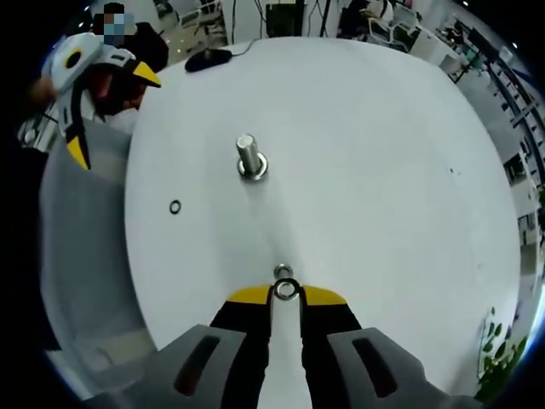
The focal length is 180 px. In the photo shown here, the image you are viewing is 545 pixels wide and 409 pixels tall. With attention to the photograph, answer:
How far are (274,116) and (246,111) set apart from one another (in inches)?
1.78

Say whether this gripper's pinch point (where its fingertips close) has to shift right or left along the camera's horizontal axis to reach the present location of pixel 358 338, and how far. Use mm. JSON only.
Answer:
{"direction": "right", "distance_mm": 26}

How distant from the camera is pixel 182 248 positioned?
19.6cm

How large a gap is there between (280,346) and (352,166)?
0.799 ft

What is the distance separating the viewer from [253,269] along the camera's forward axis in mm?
191

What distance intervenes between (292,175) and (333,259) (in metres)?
0.110

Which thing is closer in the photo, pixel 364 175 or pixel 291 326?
pixel 291 326

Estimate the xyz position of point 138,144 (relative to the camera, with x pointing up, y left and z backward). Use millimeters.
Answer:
(116, 252, -238)

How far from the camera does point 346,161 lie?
0.735 ft

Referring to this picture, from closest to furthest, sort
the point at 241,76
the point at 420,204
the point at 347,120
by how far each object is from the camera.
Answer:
1. the point at 420,204
2. the point at 347,120
3. the point at 241,76

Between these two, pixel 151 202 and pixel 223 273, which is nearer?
pixel 223 273

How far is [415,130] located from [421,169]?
88 millimetres

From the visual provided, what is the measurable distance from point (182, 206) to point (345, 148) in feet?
0.756

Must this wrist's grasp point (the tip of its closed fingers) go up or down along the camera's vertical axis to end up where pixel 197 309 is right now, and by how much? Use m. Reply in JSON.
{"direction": "down", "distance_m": 0.059}

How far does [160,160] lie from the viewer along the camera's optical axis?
0.227 metres

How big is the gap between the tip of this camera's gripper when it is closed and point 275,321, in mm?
82

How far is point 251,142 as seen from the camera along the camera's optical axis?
0.155 m

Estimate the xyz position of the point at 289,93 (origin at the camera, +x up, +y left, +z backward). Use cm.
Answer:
(19.2, -1.9, -25.7)

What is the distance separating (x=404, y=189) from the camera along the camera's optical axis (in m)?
0.216

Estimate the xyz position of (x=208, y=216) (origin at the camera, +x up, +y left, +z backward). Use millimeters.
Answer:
(-9, 84, -206)

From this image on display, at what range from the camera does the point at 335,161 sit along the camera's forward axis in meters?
0.224

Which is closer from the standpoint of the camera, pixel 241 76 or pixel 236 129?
pixel 236 129

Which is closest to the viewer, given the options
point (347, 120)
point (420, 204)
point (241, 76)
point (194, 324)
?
point (194, 324)

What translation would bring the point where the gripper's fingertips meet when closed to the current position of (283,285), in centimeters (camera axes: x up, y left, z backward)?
(0.4, 0.1, -0.3)

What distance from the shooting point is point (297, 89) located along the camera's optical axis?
0.260 meters

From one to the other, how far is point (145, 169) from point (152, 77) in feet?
0.467

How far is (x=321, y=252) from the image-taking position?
0.195 m
